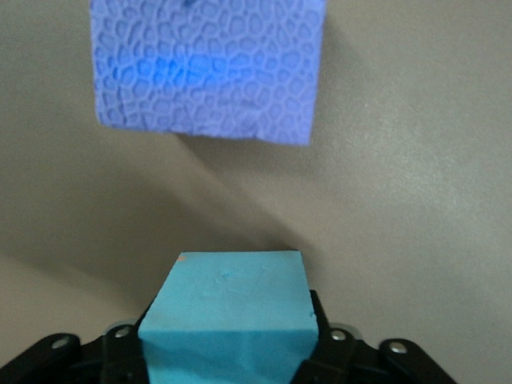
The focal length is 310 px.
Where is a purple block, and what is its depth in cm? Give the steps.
Location: (216, 68)
Edges: (94, 72), (318, 72)
Size in the image = 318 − 94 = 224 px
Actual size ≈ 5.5 cm
Distance from the camera = focal length × actual size ÷ size in the image = 310 × 5.5 ÷ 224 = 7.6 cm
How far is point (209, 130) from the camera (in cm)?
8.0
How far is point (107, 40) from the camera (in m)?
0.07
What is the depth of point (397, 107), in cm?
13.5
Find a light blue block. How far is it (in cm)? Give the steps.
Location: (230, 319)
Edges: (145, 317), (314, 317)
Size in the image = 314 − 145 = 169 px
Actual size ≈ 6.0 cm
Distance from the camera = focal length × actual size ÷ size in the image = 310 × 6.0 ÷ 169 = 11.0 cm
